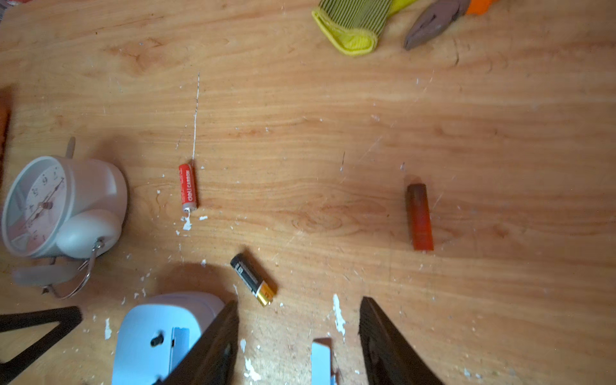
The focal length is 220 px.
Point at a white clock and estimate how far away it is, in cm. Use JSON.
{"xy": [63, 206], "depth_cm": 21.0}
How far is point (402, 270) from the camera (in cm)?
17.2
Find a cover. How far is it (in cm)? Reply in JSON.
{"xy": [321, 360], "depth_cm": 17.2}
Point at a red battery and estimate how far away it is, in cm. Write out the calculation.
Location: (187, 188)
Opposite edges: (186, 163), (190, 210)
Apparent span = √((190 - 186)² + (210 - 163)²) = 47 px
Physical span ≈ 4.9 cm
Depth = focal length · physical span / apparent span = 220 · 4.9 / 47 = 22.9 cm
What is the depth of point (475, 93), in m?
0.181
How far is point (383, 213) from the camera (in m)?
0.183
